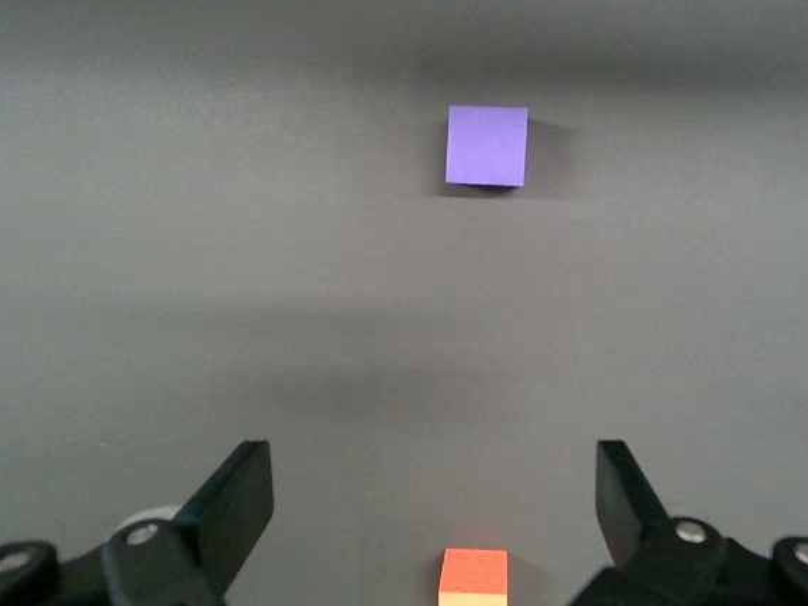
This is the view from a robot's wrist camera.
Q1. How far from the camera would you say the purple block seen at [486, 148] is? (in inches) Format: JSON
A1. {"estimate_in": 17.1}

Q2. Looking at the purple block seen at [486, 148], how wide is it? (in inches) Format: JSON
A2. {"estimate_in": 2.4}

